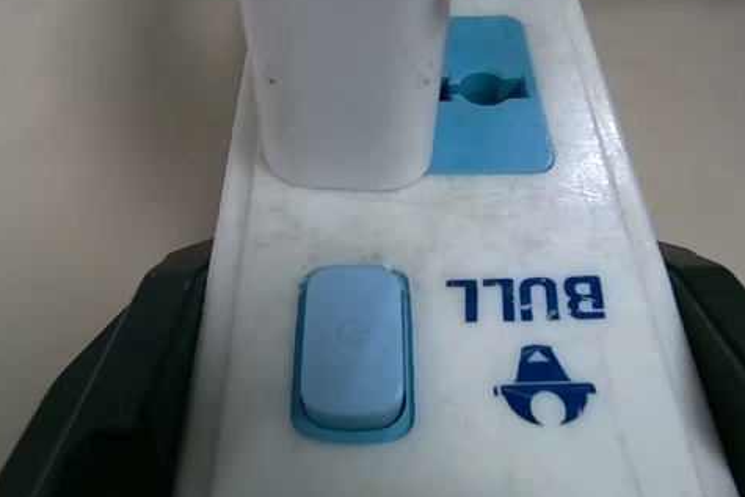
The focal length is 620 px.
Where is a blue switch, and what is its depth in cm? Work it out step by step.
Pixel: (352, 394)
Endpoints: (352, 265), (352, 441)
Apparent size = 441 - 265 = 176 px
Real size ≈ 2.0 cm
Depth = focal length · real size / apparent size = 620 · 2.0 / 176 = 7.0 cm
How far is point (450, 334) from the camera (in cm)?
7.3
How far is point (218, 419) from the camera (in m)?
0.067
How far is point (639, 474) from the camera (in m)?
0.064
